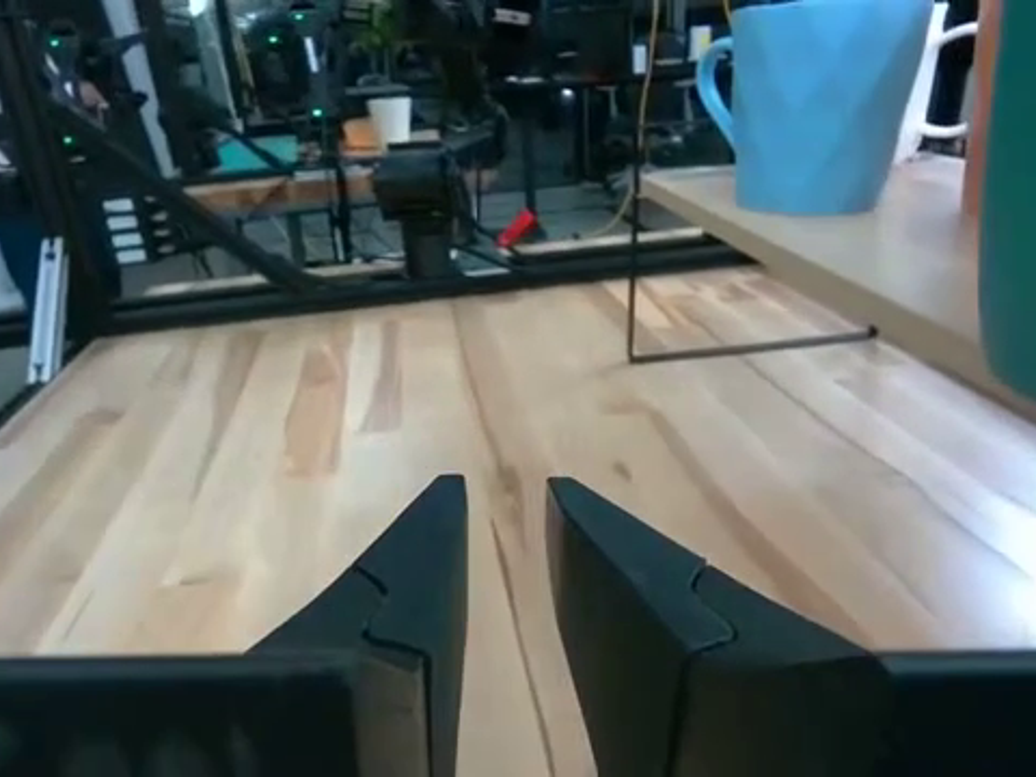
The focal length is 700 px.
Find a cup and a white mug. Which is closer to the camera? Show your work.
Cup: at (827, 52), depth ≈ 30.9 cm
White mug: at (922, 128), depth ≈ 41.4 cm
Depths: 30.9 < 41.4
Closer to the camera: cup
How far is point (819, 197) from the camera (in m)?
0.342
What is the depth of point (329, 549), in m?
0.372
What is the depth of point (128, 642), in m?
0.321
